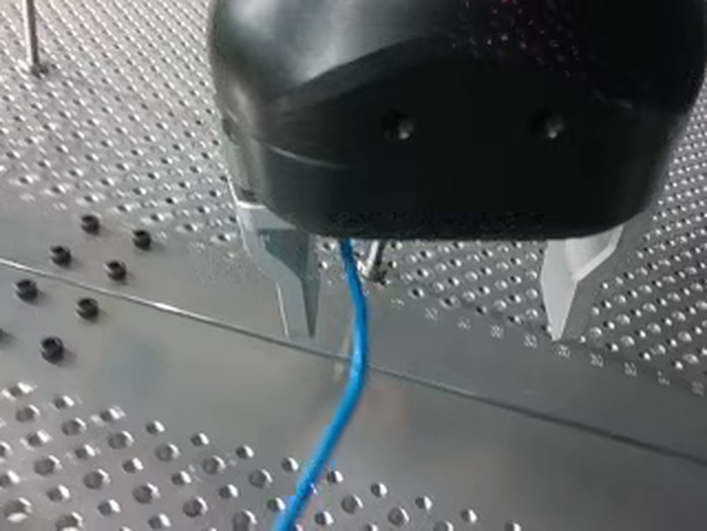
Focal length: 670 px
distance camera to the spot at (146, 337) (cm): 33
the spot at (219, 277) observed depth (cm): 37
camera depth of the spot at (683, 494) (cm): 32
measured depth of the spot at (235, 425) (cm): 30
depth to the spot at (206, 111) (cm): 51
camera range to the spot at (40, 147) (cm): 43
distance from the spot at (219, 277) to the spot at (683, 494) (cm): 26
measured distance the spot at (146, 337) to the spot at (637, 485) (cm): 25
